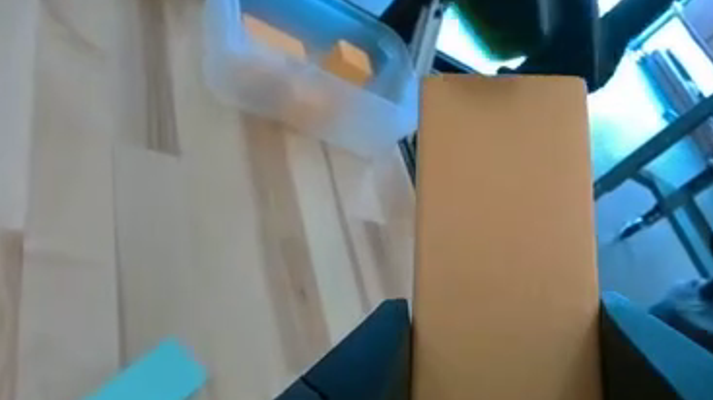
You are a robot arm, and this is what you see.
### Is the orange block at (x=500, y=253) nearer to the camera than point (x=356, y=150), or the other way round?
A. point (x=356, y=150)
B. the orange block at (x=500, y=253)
B.

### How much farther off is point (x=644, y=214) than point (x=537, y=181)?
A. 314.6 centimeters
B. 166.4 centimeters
A.

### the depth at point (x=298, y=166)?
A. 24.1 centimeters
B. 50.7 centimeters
B.

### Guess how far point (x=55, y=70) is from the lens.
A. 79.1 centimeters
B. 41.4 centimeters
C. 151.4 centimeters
B.

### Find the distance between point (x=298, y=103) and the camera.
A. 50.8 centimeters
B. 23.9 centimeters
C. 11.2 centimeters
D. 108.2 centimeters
A.

